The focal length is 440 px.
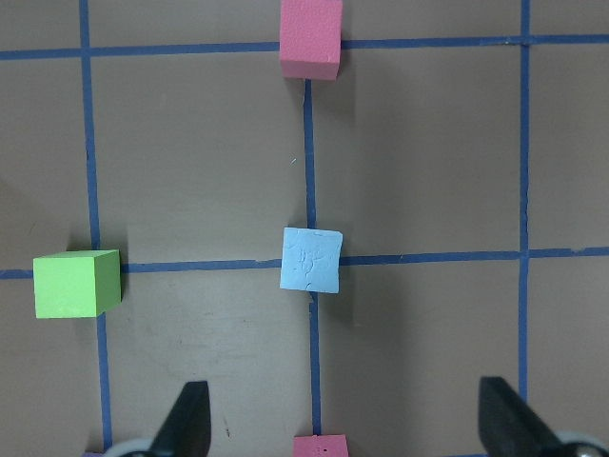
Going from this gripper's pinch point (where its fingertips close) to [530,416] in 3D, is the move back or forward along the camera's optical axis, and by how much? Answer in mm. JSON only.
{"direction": "back", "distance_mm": 42}

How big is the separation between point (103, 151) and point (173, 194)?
0.091m

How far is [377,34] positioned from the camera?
1.606 feet

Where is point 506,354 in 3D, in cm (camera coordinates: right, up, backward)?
(23.0, -14.8, -51.2)

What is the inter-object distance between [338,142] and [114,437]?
42.9 cm

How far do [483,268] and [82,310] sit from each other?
1.442 ft

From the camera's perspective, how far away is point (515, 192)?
19.73 inches

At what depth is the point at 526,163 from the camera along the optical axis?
499 millimetres

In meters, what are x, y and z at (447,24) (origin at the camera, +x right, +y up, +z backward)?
(0.155, 0.227, -0.490)

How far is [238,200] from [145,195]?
0.105 m

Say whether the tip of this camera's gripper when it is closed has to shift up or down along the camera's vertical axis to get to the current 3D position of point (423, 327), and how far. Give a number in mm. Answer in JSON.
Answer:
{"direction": "down", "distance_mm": 58}

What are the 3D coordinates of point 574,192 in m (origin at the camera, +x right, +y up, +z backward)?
(0.303, 0.040, -0.502)

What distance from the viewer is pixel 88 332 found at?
50.5cm

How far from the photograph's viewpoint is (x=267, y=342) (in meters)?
0.508

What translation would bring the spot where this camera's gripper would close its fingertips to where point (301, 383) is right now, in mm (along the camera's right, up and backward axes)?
(-21, -122, -351)

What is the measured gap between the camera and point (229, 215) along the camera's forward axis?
1.640ft

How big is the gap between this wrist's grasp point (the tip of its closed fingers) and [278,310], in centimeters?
35.1

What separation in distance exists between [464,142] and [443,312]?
196 mm

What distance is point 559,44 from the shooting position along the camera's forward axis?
492 millimetres

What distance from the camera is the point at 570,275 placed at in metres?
0.507

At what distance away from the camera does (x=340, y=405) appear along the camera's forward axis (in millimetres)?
513

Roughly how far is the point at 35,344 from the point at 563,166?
63.8 cm
